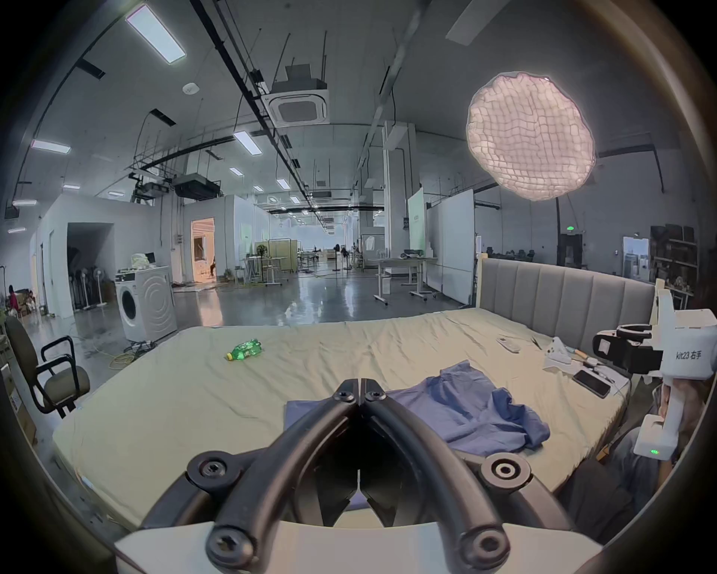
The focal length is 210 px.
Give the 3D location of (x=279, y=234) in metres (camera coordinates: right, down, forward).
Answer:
(-2.772, -1.868, 6.967)

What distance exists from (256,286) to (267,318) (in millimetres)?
2972

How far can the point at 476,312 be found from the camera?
1258 millimetres

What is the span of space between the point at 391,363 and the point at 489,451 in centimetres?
47.2

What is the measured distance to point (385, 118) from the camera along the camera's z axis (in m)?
4.996

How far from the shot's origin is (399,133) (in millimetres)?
3871

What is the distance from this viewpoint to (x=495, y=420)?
399mm

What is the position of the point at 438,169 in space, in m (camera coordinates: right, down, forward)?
(2.911, -4.332, 6.670)

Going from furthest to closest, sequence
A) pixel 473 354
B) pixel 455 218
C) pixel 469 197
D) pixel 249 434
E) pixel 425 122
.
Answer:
pixel 425 122 → pixel 455 218 → pixel 469 197 → pixel 473 354 → pixel 249 434

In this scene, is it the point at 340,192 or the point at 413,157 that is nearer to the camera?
the point at 413,157

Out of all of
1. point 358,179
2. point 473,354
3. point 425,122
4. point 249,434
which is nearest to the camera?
point 249,434

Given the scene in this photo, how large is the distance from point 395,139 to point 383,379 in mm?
5186

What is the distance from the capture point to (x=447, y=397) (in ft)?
1.679

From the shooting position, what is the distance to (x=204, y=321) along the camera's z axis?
2665mm

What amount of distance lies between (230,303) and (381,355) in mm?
3948

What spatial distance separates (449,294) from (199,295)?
5704 millimetres

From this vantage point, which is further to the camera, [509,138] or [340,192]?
[340,192]

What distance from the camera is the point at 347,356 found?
0.810 m

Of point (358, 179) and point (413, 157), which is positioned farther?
point (358, 179)

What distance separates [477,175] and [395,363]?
28.874 ft

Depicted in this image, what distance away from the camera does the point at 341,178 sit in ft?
23.969

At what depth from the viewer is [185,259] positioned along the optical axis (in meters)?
5.722

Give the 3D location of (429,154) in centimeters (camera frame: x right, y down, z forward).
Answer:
(254.9, -483.7, 648.1)
